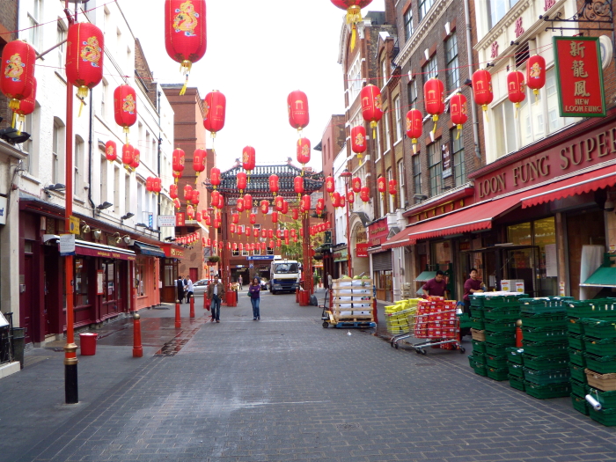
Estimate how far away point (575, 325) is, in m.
6.52
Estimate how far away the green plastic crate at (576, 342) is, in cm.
650.8
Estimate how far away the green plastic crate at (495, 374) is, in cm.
834.4
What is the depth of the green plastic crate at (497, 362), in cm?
830.5
